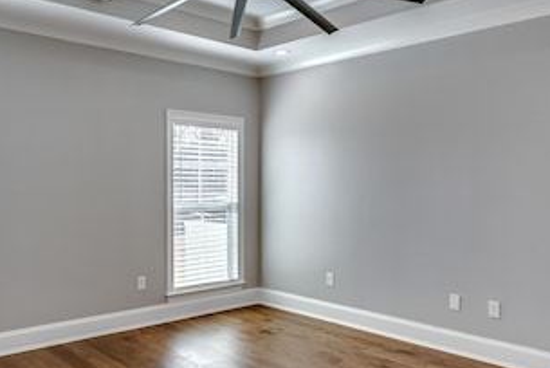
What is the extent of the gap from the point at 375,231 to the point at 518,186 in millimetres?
1340

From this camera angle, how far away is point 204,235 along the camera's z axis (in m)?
5.60

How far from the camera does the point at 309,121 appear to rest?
562 centimetres

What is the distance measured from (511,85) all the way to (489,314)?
1797 millimetres

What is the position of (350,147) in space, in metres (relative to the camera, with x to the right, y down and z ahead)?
(0.73, -0.36, 5.24)

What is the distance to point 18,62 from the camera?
13.8ft

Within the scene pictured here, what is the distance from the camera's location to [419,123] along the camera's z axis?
474 centimetres

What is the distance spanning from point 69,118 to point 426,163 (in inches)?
124

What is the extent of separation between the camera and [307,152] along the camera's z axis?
5.64 metres

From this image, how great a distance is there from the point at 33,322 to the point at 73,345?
39 cm

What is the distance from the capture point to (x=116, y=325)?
15.7 ft

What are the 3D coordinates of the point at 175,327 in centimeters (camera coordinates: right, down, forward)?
(-97, 139, 501)

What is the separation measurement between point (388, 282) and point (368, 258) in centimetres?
29

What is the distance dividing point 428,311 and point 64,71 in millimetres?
3791

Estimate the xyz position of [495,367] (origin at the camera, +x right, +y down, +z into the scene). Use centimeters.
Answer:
(168, 141, 414)

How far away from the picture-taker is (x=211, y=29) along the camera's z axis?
15.8ft

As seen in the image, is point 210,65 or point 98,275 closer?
point 98,275

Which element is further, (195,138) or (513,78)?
(195,138)

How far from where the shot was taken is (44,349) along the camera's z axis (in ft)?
14.0

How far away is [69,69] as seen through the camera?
452cm
